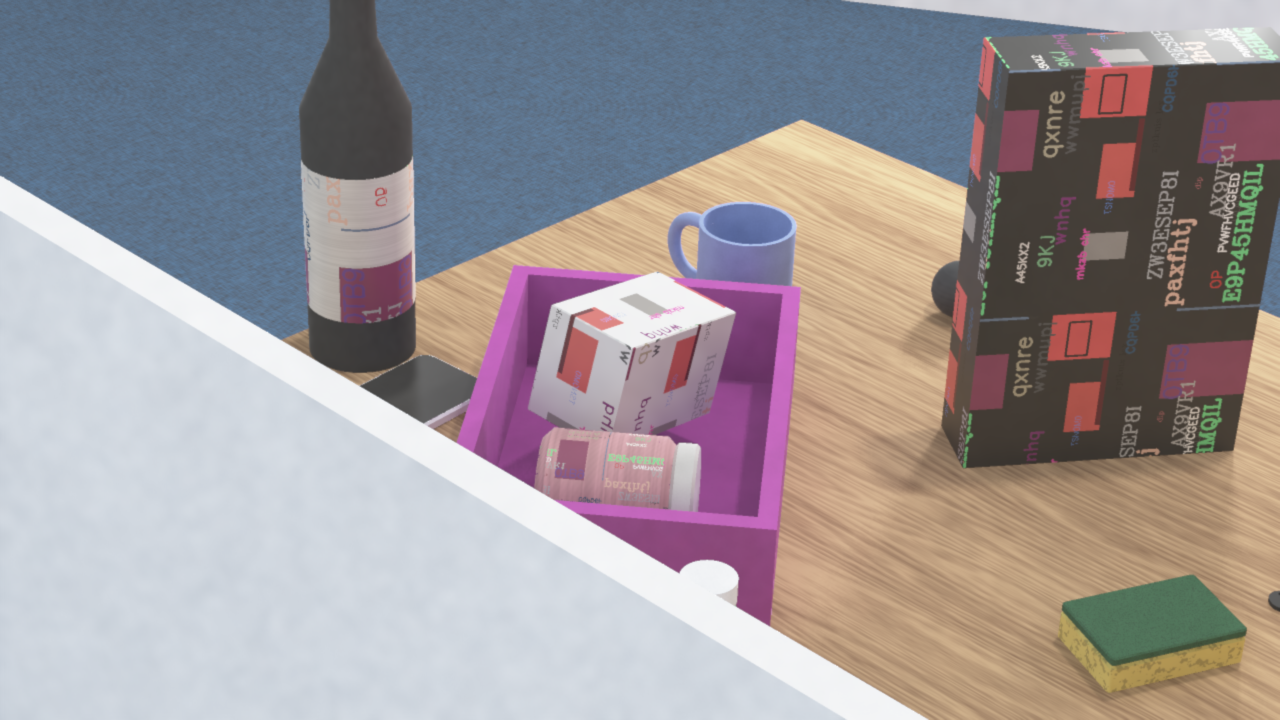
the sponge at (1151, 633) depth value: 1.4 m
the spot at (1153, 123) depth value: 1.5 m
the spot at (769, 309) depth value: 1.7 m
